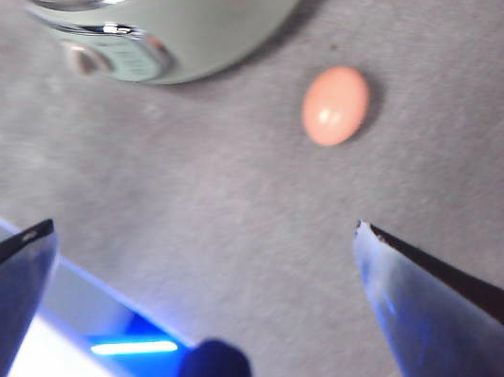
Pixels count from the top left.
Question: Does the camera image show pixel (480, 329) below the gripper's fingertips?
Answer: Yes.

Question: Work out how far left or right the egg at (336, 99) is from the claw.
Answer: Right by 89 millimeters.

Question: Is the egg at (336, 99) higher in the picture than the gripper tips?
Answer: Yes.

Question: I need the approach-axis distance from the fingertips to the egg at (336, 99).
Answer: 173 millimeters.

